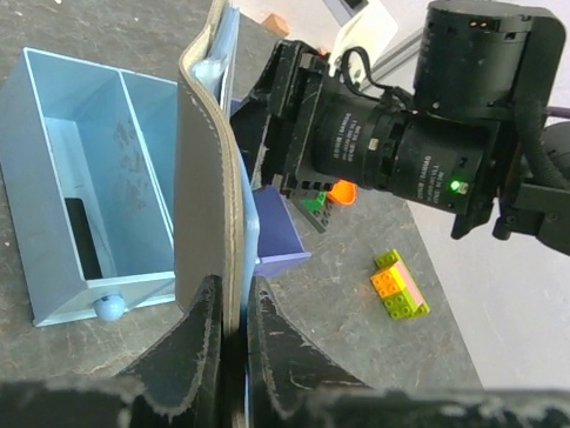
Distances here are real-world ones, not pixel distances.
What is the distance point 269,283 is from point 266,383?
1.453ft

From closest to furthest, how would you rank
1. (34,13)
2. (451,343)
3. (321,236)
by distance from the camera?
(34,13), (321,236), (451,343)

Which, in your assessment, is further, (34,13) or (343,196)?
(343,196)

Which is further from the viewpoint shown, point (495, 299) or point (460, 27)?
point (495, 299)

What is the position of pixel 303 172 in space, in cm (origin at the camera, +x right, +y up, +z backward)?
(1.2, 2.8, -34.1)

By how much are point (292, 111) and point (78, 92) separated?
0.550 ft

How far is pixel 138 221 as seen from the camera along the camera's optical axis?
0.356 m

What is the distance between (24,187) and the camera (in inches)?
12.47

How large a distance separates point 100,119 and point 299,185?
16.7cm

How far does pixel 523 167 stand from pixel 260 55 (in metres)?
0.529

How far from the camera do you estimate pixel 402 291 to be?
663 mm

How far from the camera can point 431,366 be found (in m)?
0.700

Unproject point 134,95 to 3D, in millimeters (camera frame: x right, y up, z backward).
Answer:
(-121, 95, -401)

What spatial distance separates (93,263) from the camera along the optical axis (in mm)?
357

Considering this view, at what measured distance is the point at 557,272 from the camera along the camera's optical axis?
78.9 centimetres

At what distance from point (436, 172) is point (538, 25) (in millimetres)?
88

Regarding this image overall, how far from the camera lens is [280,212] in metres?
0.464

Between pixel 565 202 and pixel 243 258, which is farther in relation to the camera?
pixel 565 202

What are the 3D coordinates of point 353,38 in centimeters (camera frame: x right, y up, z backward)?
(4.4, 11.5, -33.9)

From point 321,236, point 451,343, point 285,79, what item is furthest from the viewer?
point 451,343

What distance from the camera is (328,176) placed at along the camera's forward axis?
369 mm

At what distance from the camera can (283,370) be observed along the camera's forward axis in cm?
8.0

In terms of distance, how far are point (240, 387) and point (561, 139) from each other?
269 millimetres
